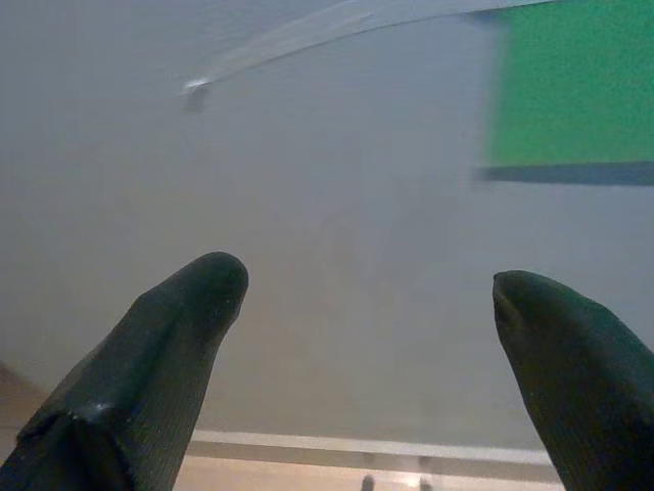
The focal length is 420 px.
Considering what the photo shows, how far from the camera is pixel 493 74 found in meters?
0.227

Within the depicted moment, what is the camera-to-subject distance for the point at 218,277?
0.091m

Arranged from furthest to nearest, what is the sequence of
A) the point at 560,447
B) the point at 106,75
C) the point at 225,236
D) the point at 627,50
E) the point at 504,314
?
the point at 225,236 > the point at 106,75 > the point at 627,50 > the point at 504,314 > the point at 560,447

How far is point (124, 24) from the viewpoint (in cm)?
22.3

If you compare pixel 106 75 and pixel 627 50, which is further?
pixel 106 75

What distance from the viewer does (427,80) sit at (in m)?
0.233

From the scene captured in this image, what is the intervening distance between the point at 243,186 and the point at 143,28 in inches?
4.56

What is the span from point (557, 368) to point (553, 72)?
20.6 cm

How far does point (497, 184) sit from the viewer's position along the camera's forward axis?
11.03 inches

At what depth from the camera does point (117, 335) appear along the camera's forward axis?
66 millimetres

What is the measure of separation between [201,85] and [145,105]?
0.041m

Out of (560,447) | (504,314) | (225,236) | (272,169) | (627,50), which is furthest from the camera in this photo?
(225,236)

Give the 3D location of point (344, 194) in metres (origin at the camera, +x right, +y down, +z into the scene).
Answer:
(0.010, -0.036, 0.301)

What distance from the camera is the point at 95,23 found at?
224mm

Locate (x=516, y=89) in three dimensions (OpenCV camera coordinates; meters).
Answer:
(0.105, -0.087, 0.232)

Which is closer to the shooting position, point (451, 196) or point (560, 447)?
point (560, 447)

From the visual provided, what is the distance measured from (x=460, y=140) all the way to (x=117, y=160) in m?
0.234

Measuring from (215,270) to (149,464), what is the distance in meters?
0.041

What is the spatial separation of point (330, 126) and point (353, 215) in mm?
76

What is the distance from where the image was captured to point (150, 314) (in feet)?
0.231

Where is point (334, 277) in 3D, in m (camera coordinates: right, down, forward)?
(0.004, 0.029, 0.368)

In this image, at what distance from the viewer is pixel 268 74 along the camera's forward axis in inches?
9.43

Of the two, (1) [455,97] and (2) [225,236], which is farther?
(2) [225,236]
